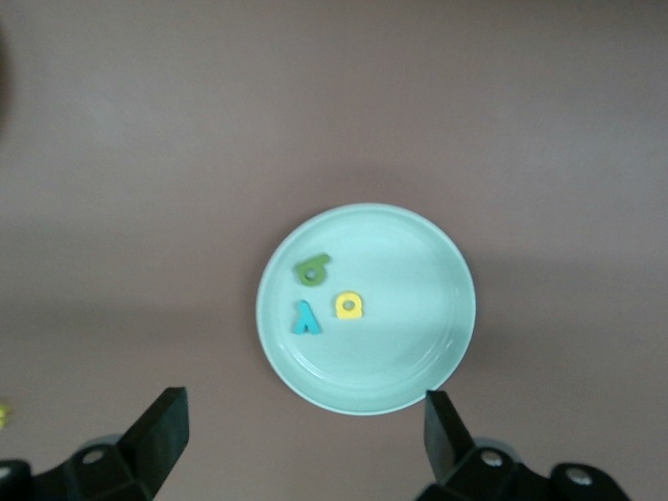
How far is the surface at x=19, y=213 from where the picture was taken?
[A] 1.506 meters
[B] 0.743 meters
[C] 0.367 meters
[C]
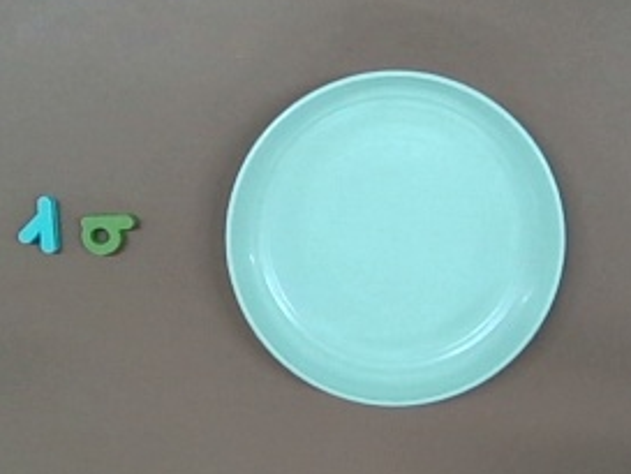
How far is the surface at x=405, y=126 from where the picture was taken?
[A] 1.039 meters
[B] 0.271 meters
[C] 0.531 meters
[C]
